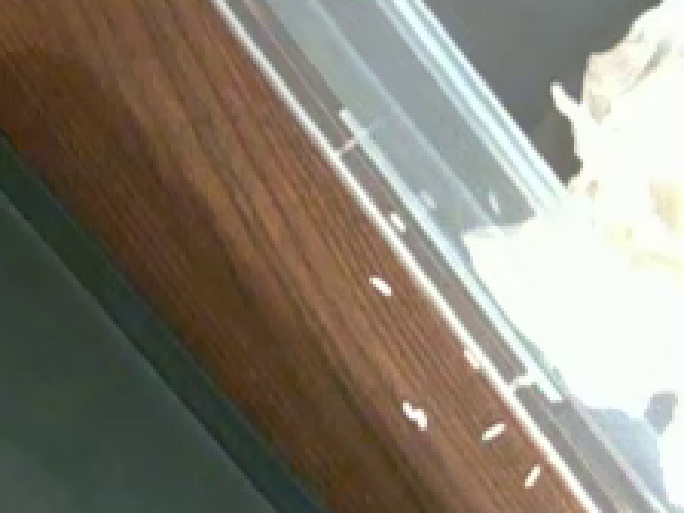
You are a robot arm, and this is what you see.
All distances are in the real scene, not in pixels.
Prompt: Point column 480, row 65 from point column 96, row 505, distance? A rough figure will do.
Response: approximately 7 inches

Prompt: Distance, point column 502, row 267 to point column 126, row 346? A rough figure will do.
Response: approximately 4 inches

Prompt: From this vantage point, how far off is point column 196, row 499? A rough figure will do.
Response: approximately 11 inches

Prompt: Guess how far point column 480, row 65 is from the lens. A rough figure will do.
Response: approximately 13 inches

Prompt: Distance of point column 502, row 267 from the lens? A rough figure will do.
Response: approximately 11 inches

